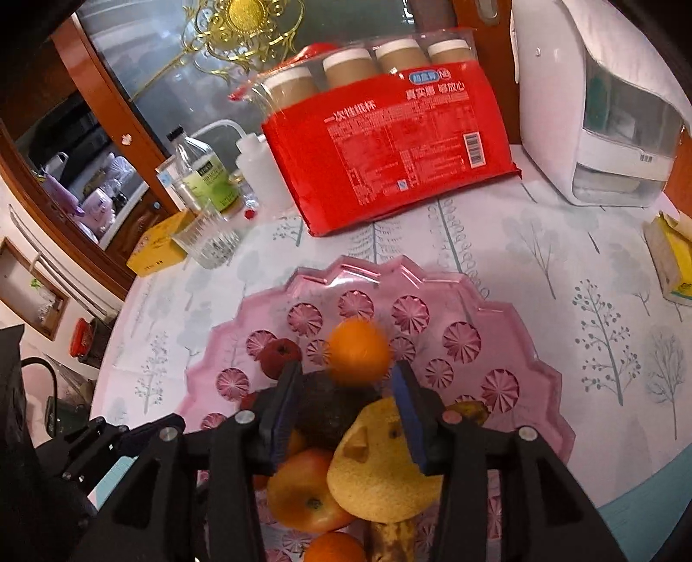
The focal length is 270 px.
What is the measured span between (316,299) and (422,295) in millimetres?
83

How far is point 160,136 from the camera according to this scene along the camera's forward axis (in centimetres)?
37.7

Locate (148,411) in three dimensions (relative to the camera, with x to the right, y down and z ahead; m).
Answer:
(-0.276, 0.159, 0.266)

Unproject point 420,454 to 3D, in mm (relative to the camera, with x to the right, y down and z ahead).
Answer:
(20, 42, 60)

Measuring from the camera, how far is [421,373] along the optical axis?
18.7 centimetres

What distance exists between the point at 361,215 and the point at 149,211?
1454 millimetres

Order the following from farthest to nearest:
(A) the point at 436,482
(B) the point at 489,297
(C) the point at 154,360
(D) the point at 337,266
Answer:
(C) the point at 154,360, (B) the point at 489,297, (D) the point at 337,266, (A) the point at 436,482

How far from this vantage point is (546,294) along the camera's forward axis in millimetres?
199

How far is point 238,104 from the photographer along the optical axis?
0.360 metres

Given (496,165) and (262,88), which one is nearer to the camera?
(262,88)

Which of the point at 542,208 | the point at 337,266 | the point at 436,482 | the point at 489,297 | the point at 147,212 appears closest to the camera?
the point at 436,482

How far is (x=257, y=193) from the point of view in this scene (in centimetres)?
37.3

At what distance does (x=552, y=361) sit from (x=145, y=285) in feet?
2.169

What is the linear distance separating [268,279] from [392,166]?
196 mm

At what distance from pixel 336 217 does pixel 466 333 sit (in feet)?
0.626

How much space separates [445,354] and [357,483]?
109mm

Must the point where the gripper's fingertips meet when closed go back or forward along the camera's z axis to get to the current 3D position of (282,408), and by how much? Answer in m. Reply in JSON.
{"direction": "back", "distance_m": 0.046}

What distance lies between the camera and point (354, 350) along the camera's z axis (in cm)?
15.3

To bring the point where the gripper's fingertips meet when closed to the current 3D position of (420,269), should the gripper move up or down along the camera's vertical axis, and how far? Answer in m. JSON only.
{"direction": "up", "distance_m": 0.056}

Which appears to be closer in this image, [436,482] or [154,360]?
[436,482]

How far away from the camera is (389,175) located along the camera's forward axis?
25.8 centimetres

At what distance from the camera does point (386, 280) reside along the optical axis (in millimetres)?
190

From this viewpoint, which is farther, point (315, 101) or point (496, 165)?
point (496, 165)

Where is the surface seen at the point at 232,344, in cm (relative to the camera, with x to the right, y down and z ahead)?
(-9.6, 4.0, 20.6)

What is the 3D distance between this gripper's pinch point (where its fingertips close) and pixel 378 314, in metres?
0.080

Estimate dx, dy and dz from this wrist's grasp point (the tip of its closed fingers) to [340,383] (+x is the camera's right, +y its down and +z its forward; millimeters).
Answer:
(-6, 19, 36)

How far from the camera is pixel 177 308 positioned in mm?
352
